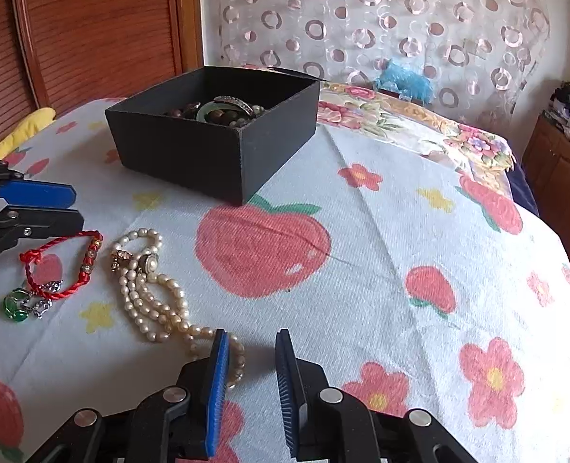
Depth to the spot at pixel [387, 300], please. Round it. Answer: 15 cm
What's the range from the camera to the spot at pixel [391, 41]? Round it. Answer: 153 cm
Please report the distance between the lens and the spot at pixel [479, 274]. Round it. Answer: 16 cm
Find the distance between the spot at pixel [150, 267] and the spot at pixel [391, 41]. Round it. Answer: 205 cm
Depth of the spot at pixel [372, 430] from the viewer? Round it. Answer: 6 cm
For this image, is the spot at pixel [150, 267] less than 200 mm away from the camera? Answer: Yes
